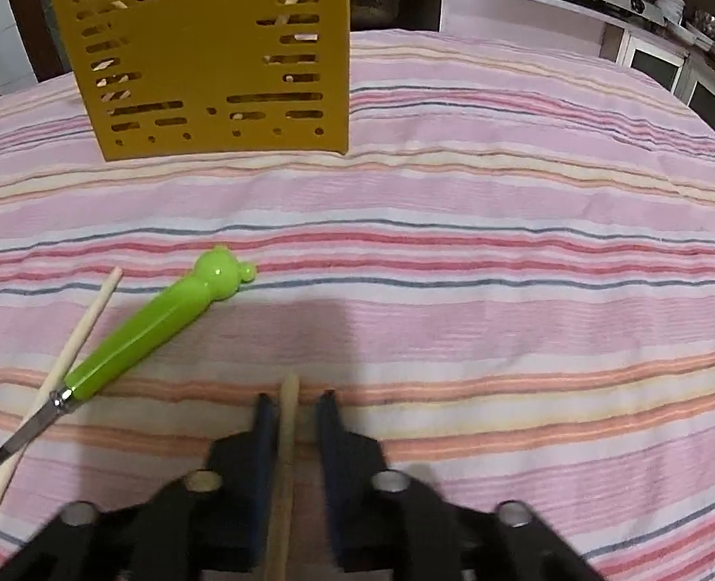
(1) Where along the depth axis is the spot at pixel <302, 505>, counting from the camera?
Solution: Looks like 106 mm.
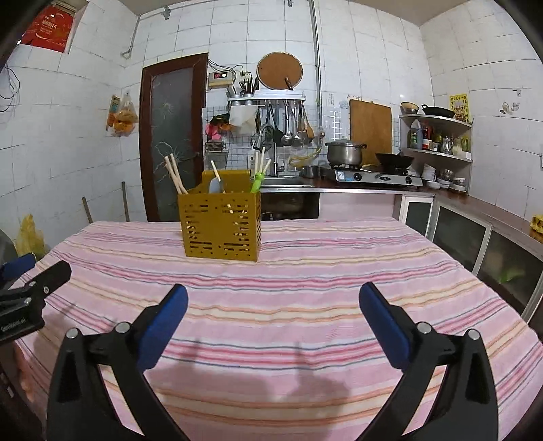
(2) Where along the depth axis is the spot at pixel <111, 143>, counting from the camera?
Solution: Looks like 1351 mm.
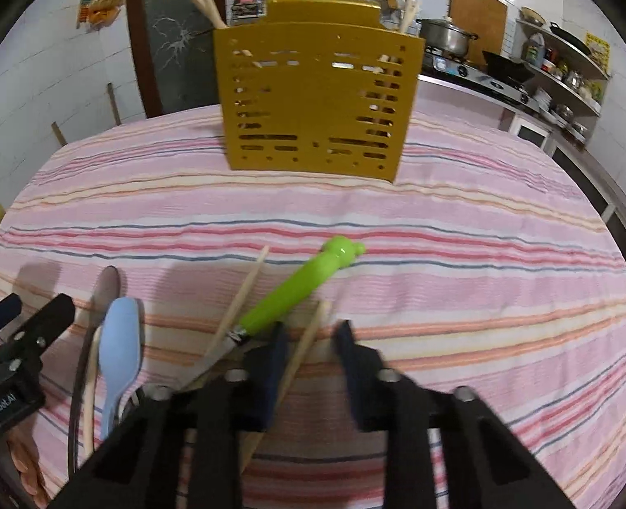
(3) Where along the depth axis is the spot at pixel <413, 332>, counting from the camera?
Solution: Looks like 124 mm.
